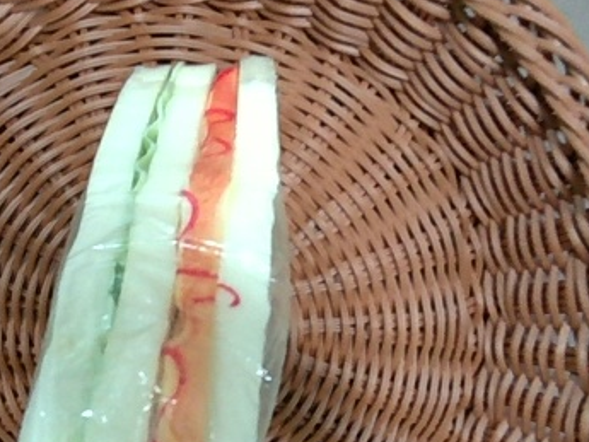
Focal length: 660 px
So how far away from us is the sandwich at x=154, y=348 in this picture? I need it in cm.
Approximately 13.9 centimetres.
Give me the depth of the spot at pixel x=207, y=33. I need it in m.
0.225 metres.
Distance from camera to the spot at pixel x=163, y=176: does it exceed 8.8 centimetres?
Yes.
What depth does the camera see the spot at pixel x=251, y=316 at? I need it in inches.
It's roughly 5.9 inches from the lens.
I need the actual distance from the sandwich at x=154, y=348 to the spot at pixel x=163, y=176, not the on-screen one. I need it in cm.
approx 5.0 centimetres
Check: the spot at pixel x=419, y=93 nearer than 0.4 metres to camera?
Yes.
